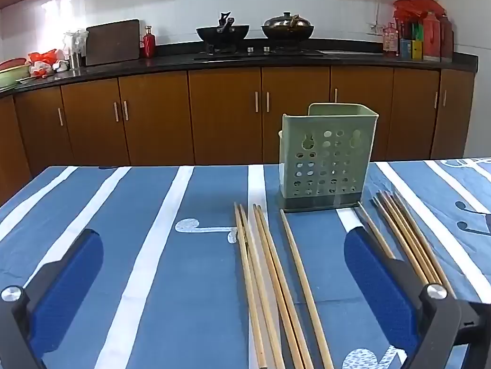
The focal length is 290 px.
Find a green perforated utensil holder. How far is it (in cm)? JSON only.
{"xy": [325, 146], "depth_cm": 37.0}
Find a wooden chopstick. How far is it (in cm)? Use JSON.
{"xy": [240, 227], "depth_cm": 37.3}
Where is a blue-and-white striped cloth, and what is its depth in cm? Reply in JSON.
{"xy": [154, 360], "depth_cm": 19.6}
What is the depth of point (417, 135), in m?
1.578
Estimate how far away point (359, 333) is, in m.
0.207
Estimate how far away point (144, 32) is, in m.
1.902
